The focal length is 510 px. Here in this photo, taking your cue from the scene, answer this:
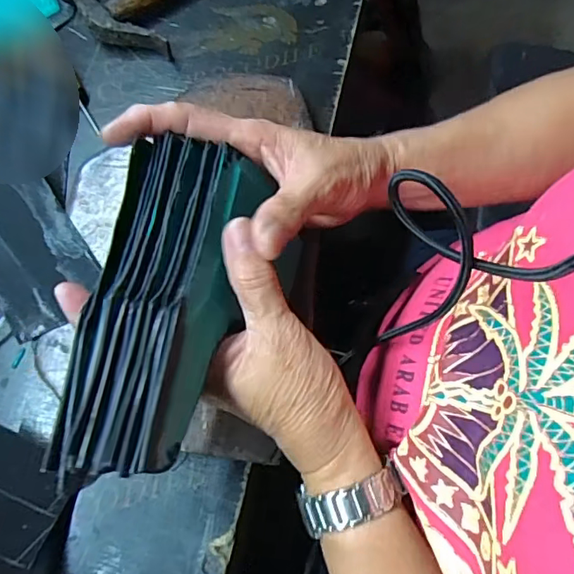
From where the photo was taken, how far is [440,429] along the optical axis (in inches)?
9.30

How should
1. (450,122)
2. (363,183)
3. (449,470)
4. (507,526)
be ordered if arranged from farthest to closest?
(450,122) → (363,183) → (449,470) → (507,526)

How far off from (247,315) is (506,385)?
0.119 metres

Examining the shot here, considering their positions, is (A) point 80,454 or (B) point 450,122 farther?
(B) point 450,122

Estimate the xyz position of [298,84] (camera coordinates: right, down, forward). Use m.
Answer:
(0.009, -0.164, 0.397)

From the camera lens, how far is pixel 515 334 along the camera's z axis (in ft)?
0.728

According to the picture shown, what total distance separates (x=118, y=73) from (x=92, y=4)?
6.0 centimetres

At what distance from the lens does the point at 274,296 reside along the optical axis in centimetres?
23.8

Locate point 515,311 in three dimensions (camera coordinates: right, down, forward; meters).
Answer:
(0.100, 0.011, 0.223)

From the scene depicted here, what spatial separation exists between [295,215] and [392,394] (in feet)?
0.389

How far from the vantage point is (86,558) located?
11.71 inches

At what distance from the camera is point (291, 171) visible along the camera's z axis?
0.267 meters

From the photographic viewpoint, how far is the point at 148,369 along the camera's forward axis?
214 mm

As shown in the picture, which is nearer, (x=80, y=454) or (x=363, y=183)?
(x=80, y=454)

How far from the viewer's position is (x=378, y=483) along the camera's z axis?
0.252 metres

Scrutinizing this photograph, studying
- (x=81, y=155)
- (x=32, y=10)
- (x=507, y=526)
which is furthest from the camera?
(x=32, y=10)

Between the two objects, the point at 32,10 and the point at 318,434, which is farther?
the point at 32,10

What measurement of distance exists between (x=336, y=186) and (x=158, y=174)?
0.305ft

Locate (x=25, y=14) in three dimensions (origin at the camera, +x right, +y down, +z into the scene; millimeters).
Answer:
(-229, -238, 427)

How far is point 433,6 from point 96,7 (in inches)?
46.92

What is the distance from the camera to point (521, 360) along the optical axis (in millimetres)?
215

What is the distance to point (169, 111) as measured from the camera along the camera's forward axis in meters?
0.256

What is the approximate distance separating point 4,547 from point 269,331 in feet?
0.615
